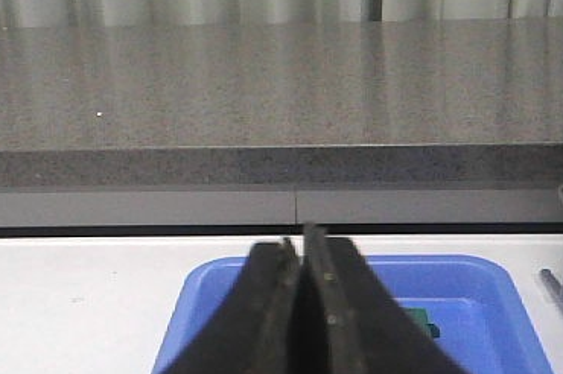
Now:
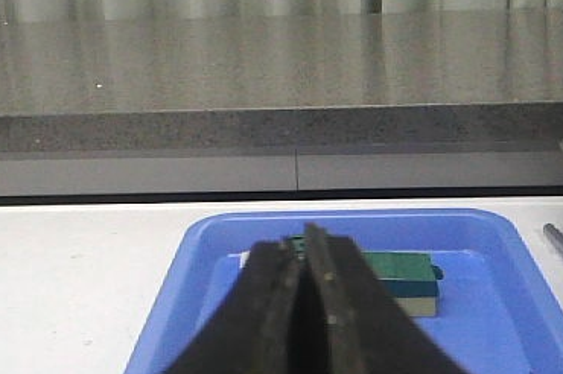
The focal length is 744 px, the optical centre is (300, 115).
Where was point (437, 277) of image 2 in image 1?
[433, 335]
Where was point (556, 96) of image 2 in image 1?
[555, 136]
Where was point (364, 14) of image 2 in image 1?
[365, 22]
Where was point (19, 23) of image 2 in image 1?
[18, 29]
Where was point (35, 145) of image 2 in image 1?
[35, 179]
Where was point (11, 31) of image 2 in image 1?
[10, 38]
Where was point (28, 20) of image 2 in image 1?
[27, 25]
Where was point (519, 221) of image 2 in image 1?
[515, 267]
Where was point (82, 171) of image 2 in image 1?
[83, 203]
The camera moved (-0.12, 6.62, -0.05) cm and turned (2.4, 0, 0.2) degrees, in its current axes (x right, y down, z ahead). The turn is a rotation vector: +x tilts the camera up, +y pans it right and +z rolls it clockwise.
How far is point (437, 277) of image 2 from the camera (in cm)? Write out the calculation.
Same point in image 1: (433, 335)
Lens distortion: small
Corrected for the turn = (433, 335) rotated by (-2.4, 0, -0.2) degrees = (436, 369)
Parallax in y = 369 - 277 = 92 px
Pixels from centre = 369 - 115 = 254 px
Depth = (focal length · move down - pixels from centre · move ahead) / parallax = (744 · 6.62 - 254 · (-0.05)) / 92 = (4925.28 - (-12.7)) / 92 = 4937.98 / 92 = 53.7 cm
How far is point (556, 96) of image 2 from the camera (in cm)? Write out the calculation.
Same point in image 1: (555, 136)
Lens distortion: small
Corrected for the turn = (555, 136) rotated by (-2.4, 0, -0.2) degrees = (556, 166)
Parallax in y = 166 - 96 = 70 px
Pixels from centre = 166 - 115 = 51 px
Depth = (focal length · move down - pixels from centre · move ahead) / parallax = (744 · 6.62 - 51 · (-0.05)) / 70 = (4925.28 - (-2.55)) / 70 = 4927.83 / 70 = 70.4 cm
